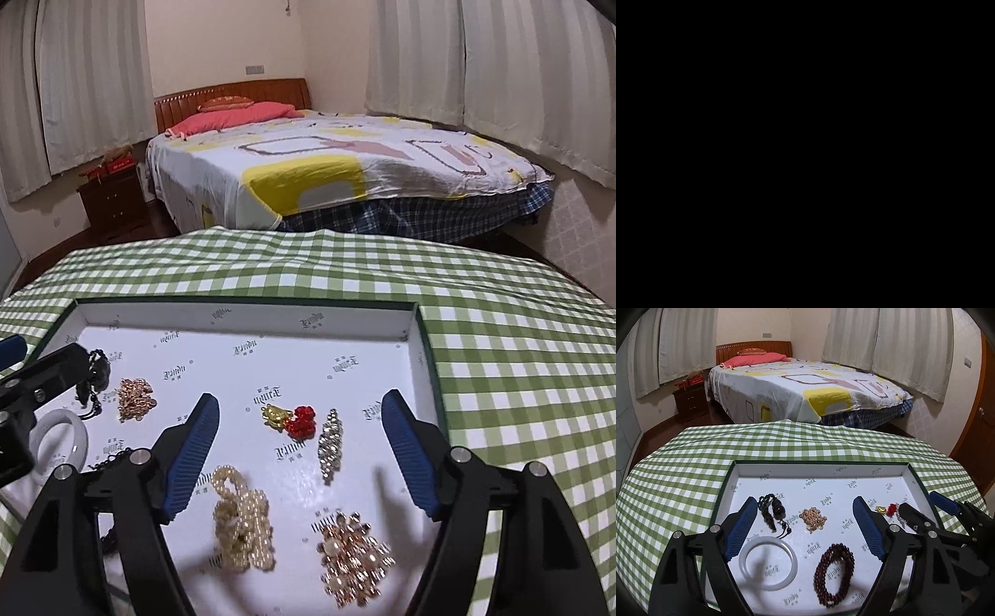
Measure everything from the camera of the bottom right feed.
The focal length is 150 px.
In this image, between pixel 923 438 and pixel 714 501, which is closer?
pixel 714 501

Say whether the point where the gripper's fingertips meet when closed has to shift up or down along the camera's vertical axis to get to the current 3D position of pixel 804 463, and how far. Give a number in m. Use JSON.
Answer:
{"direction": "up", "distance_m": 0.030}

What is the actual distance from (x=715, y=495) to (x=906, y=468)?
14.10 inches

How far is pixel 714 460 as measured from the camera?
25.6 cm

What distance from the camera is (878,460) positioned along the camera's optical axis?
0.934 feet

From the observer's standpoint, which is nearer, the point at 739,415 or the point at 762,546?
the point at 762,546

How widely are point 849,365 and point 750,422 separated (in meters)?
1.471

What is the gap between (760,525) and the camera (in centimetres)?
17.4

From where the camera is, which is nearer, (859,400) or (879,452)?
(879,452)

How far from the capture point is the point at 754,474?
233 millimetres

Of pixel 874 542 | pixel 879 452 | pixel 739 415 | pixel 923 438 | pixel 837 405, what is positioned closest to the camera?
pixel 874 542

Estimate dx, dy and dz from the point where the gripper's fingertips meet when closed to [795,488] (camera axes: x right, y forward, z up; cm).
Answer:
(-1.6, 9.4, -0.9)

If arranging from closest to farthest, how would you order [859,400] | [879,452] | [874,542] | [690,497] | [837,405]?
[874,542] → [690,497] → [879,452] → [837,405] → [859,400]

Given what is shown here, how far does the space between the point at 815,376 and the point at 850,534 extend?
2.347 feet

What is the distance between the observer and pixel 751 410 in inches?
26.45

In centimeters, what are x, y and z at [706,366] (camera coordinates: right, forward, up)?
(-138.9, 135.2, 132.2)

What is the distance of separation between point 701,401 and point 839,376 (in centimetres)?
170.0

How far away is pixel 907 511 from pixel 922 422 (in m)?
1.635

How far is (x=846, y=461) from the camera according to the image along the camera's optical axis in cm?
23.3

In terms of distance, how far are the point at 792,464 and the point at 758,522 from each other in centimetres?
10.0

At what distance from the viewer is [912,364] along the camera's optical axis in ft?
2.917

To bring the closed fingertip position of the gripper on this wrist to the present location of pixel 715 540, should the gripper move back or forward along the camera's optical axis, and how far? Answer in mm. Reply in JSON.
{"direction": "back", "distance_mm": 70}

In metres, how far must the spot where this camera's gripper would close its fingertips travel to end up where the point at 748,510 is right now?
0.054

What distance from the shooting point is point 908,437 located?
136.5 cm

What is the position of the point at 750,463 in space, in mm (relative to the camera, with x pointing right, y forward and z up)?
(-87, 220, -3)

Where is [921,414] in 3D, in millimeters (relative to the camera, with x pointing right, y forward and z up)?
(1247, 1139, 493)

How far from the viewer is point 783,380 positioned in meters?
0.516
